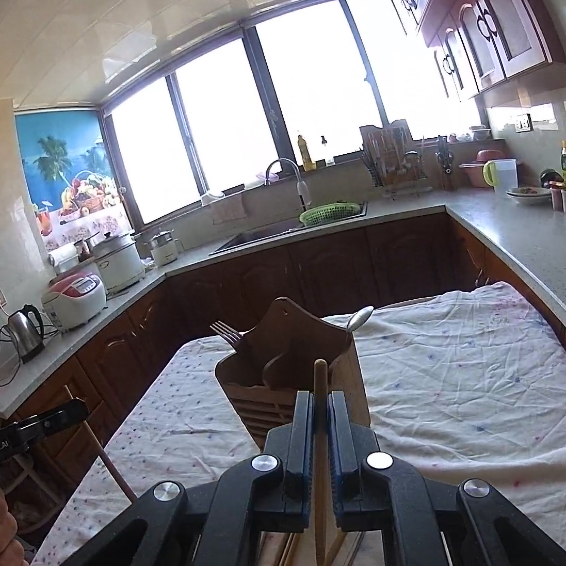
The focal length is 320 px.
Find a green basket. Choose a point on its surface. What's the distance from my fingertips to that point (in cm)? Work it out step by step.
Where the fingertips would meet: at (319, 405), depth: about 12.9 cm
Green basket: at (334, 211), depth: about 137.6 cm
Ahead = object depth - fingertip depth = 137.6 - 12.9 = 124.7 cm
Right of the fingertips: about 7.8 cm
Down from the fingertips: about -51.4 cm
Total distance = sqrt(ahead^2 + right^2 + down^2) = sqrt(124.7^2 + 7.8^2 + (-51.4)^2) = 135.1 cm
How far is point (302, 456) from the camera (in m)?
0.083
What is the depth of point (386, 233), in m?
1.277
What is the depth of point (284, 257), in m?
1.405
